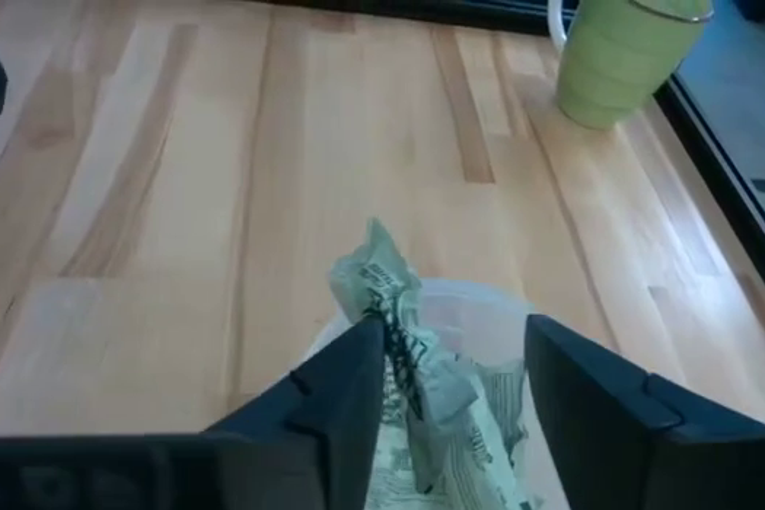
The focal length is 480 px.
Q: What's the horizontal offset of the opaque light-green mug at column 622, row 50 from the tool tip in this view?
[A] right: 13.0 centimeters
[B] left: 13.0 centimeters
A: A
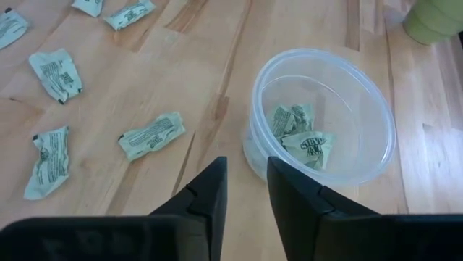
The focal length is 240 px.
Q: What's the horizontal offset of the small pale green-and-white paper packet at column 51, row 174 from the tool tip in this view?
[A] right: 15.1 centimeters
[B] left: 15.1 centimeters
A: B
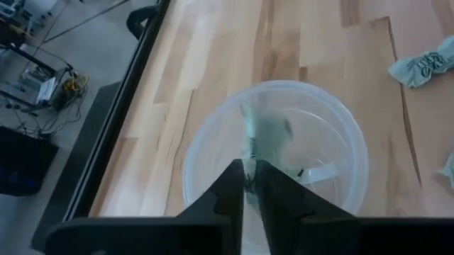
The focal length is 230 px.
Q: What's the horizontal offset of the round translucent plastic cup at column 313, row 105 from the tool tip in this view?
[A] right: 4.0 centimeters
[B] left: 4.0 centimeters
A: A
